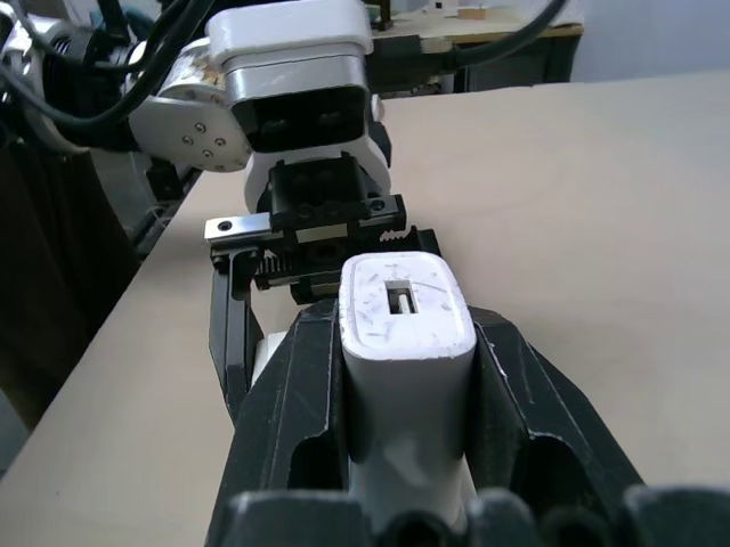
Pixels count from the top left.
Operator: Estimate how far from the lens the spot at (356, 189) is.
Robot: 17.3 centimetres
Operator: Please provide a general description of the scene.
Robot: A black gripper in the foreground holds a white object with rounded edges and a small rectangular opening in its top. Behind it, another robotic arm with a gripper extends over a pale, flat work surface. Part of another work area is visible in the background.
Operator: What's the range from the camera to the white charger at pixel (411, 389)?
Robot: 7.1 centimetres
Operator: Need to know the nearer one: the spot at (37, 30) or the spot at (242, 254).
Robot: the spot at (242, 254)
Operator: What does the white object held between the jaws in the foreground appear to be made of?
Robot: It appears to be made of plastic.
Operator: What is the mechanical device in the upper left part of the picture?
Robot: A robotic arm with a gripper
